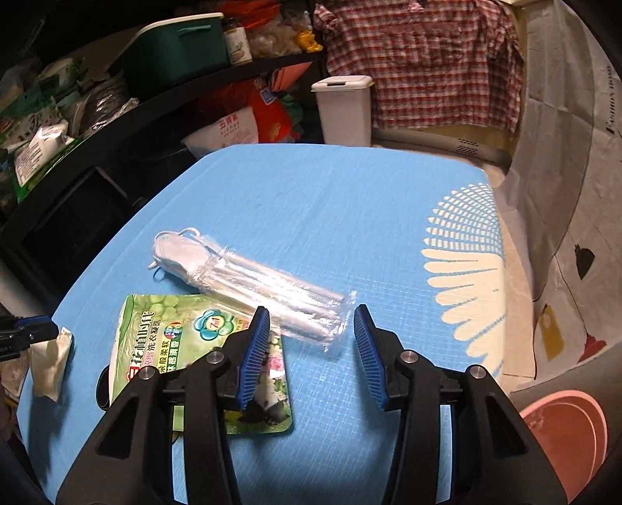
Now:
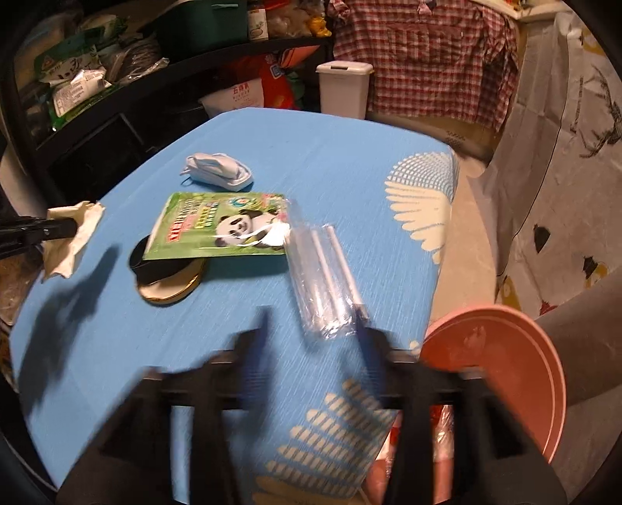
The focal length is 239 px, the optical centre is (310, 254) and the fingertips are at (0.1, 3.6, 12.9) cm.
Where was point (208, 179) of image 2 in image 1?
[178, 275]
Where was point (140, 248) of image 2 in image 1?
[104, 383]
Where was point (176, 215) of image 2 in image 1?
[132, 346]
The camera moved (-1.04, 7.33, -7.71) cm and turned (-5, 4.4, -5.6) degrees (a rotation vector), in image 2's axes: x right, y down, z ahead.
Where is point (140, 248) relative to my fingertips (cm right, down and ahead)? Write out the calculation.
In image 1: (104, 383)
Lens distortion: too large to triangulate
Depth ≈ 17.5 cm
Right of the camera ≈ -15.3 cm
Down from the camera ≈ -0.6 cm
Offset = (right, down, depth) - fingertips = (-15.3, -0.6, 17.5) - (0.1, 3.6, 12.9) = (-15.4, -4.2, 4.6) cm
Between the fingers? no
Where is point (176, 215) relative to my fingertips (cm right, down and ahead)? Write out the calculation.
In image 1: (132, 346)
Lens distortion: too large to triangulate
Depth ≈ 18.8 cm
Right of the camera ≈ -12.0 cm
Down from the camera ≈ -3.5 cm
Offset = (right, down, depth) - fingertips = (-12.0, -3.5, 18.8) - (0.1, 3.6, 12.9) = (-12.1, -7.1, 5.9) cm
Between the fingers? no
